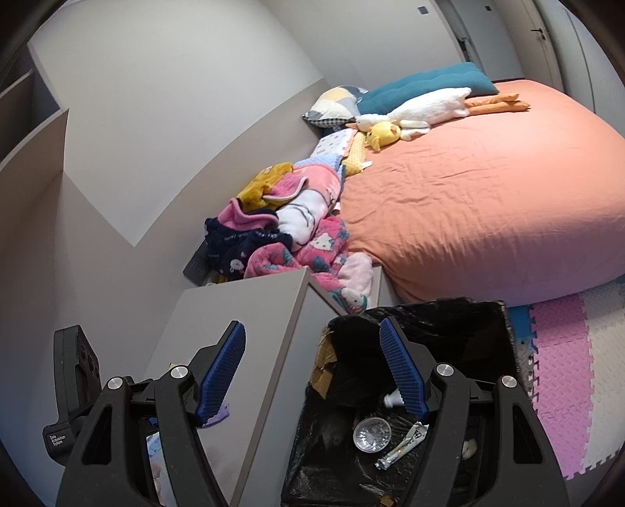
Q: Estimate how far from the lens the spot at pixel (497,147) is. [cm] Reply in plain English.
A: The distance from the camera to the spot at pixel (497,147) is 69.7 cm.
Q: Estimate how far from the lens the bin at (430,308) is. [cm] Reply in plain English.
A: The distance from the camera to the bin at (430,308) is 34.0 cm.
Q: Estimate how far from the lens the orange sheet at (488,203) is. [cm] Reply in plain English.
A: The distance from the camera to the orange sheet at (488,203) is 60.3 cm.
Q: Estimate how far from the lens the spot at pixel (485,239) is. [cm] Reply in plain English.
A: The distance from the camera to the spot at pixel (485,239) is 57.4 cm.
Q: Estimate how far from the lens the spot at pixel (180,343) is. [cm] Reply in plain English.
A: The distance from the camera to the spot at pixel (180,343) is 50.7 cm.
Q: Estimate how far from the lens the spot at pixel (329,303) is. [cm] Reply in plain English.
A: The distance from the camera to the spot at pixel (329,303) is 46.5 cm.
